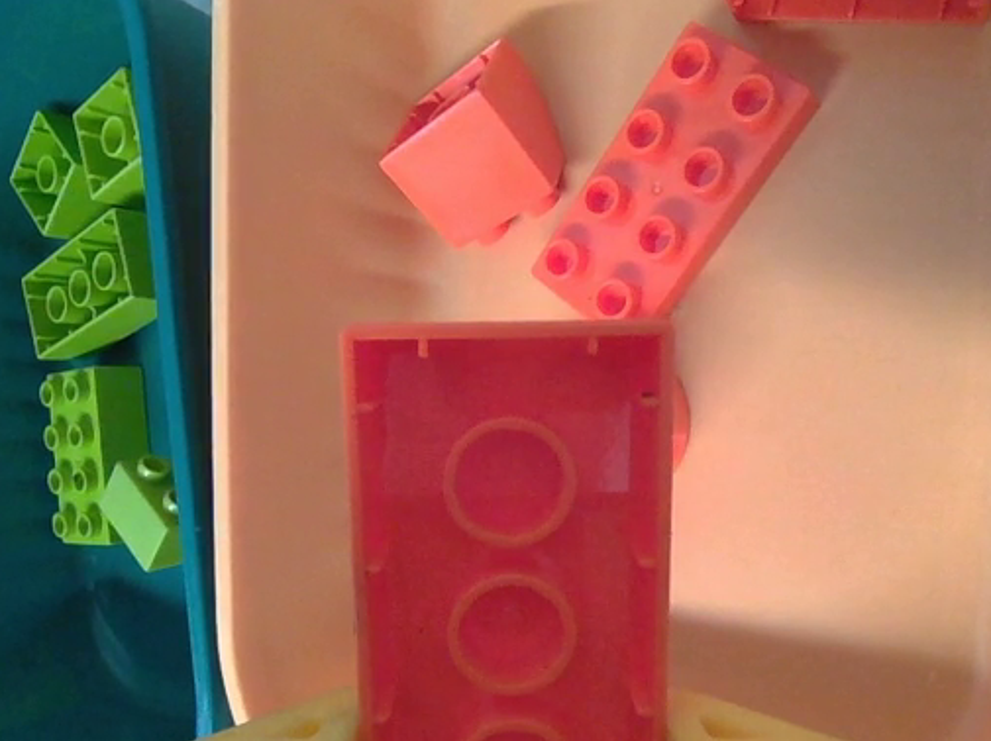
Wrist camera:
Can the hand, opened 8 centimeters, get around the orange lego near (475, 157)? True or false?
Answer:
True.
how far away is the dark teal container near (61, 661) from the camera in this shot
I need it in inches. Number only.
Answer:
11.4
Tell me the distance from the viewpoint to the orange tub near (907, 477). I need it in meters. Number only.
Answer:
0.154
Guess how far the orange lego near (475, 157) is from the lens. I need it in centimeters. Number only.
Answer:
17.5
